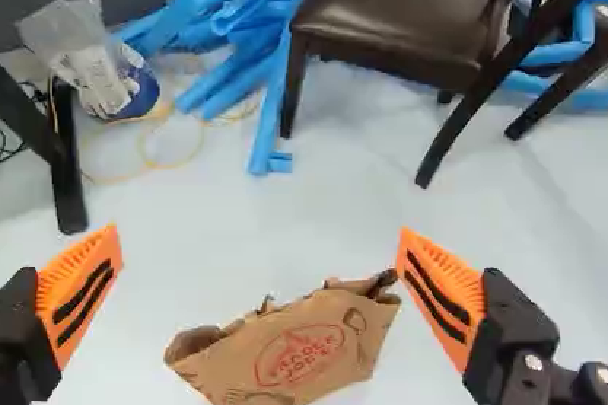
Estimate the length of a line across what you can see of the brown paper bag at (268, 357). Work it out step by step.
True span: about 34.9 cm
Edge pixels: (195, 388), (398, 304)
Span in the image = sqrt((398 - 195)^2 + (388 - 304)^2) = 220 px
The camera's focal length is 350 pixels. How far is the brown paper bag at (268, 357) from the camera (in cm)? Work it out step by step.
Distance = focal length * true span / span in the image = 350 * 34.9 / 220 = 55.5 cm
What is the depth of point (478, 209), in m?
0.981
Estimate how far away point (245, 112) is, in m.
1.159
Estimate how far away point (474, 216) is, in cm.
96.9
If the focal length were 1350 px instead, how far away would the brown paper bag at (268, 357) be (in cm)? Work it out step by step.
Distance = focal length * true span / span in the image = 1350 * 34.9 / 220 = 214.2 cm
